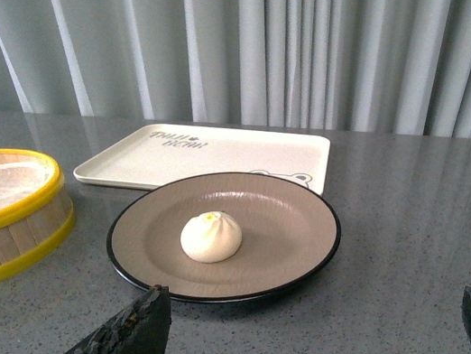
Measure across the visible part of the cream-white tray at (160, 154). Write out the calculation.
True span ≈ 38.4 cm
Opposite edges: (96, 154), (327, 162)
Apparent span = √((327 - 96)² + (162 - 154)²) = 231 px
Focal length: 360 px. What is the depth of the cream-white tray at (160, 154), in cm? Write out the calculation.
Distance = focal length · true span / apparent span = 360 · 38.4 / 231 = 59.8 cm
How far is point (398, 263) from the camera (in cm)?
37.7
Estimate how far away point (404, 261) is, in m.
0.380
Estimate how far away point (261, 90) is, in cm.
74.2
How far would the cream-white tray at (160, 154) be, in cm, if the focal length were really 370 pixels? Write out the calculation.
Distance = focal length · true span / apparent span = 370 · 38.4 / 231 = 61.5 cm
